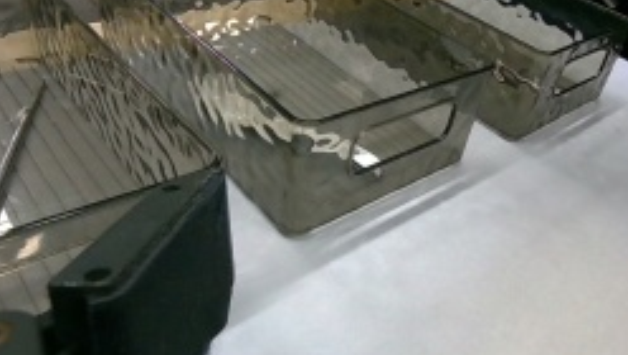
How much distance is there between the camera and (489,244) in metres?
0.318

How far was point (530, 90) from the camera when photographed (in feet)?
1.245

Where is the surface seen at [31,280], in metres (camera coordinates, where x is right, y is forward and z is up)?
(-0.126, 0.270, -0.046)

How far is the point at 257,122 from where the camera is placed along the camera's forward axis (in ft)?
0.950

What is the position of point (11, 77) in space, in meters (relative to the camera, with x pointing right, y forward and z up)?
(-0.202, 0.401, 0.068)

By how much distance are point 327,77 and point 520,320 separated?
0.253 meters

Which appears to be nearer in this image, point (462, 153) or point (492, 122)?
point (462, 153)

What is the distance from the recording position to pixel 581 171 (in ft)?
1.271

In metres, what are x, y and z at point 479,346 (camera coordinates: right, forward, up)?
(0.081, 0.262, -0.082)

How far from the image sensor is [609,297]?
0.293m

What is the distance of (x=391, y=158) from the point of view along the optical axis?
0.320 m

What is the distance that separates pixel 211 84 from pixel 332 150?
8.6 centimetres

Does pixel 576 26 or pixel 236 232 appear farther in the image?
pixel 576 26

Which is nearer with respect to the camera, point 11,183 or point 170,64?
point 11,183

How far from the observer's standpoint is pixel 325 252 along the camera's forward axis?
30.2cm

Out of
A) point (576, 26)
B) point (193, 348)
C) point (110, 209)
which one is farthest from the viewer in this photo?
point (576, 26)

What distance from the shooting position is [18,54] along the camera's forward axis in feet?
1.361

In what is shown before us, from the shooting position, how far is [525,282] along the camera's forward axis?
296mm

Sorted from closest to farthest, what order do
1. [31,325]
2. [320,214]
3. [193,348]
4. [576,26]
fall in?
1. [31,325]
2. [193,348]
3. [320,214]
4. [576,26]

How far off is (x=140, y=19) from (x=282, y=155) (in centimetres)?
16.1

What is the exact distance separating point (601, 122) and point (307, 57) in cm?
26.2

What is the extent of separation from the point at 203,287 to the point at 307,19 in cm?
41.8

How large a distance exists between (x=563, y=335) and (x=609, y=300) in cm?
4.5
